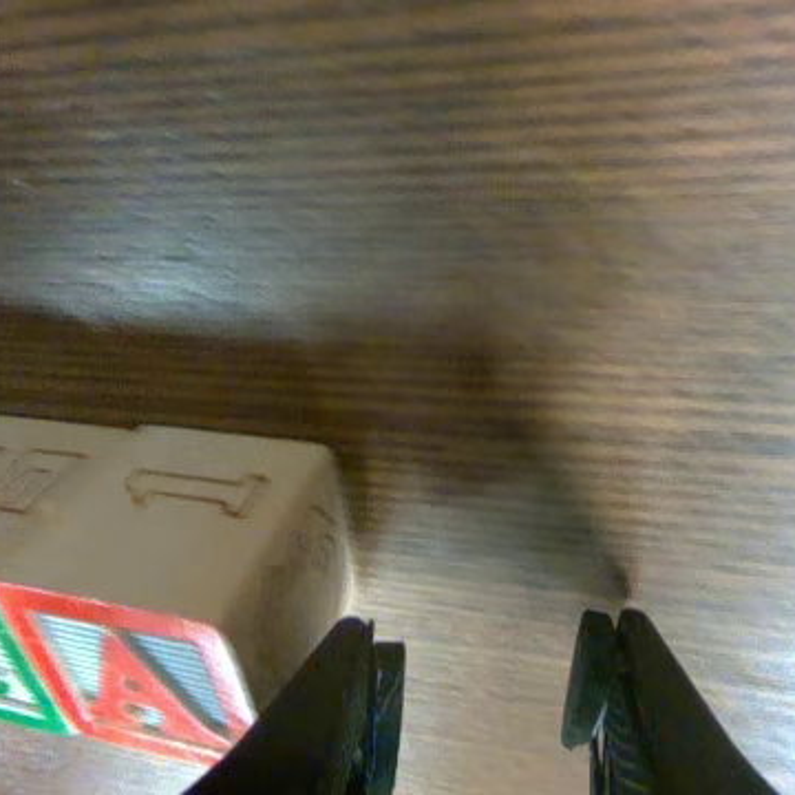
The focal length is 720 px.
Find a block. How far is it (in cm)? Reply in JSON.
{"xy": [186, 577], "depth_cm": 8.1}
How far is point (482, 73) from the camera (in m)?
0.07
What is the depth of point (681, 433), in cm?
8.0
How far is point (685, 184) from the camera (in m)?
0.07
